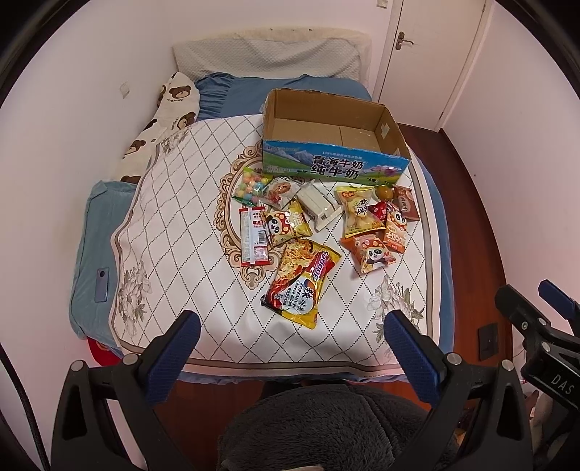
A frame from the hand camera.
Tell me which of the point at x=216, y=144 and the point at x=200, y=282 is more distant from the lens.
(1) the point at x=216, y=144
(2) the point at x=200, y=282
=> 1
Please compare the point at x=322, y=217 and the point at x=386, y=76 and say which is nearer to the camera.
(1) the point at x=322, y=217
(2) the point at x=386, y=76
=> 1
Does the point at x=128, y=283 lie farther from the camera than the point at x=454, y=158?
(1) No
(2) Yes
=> 1
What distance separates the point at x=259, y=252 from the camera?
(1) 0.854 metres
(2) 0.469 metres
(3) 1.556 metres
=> 2
